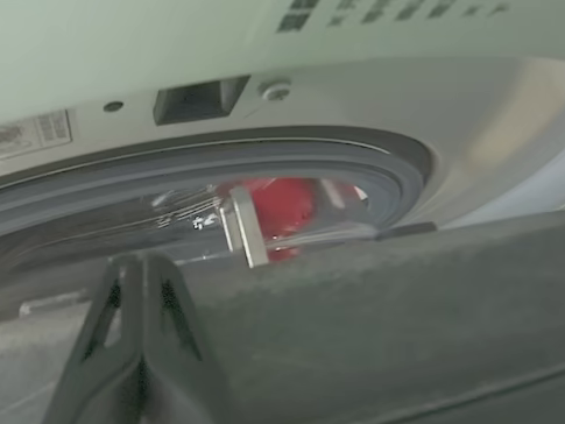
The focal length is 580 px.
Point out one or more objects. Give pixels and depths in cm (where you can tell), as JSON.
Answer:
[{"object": "grey seal", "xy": [27, 204], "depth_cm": 16.1}, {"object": "washing machine door", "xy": [425, 327]}]

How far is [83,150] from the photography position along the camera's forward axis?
0.152 meters

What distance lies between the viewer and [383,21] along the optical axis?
0.343 feet

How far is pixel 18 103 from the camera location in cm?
8.9

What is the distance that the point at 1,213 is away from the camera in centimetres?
15.9

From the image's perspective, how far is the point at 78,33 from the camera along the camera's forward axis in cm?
8.0

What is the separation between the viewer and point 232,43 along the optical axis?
0.312 feet

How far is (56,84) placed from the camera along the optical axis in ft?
0.292

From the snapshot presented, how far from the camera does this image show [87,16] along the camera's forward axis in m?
0.077
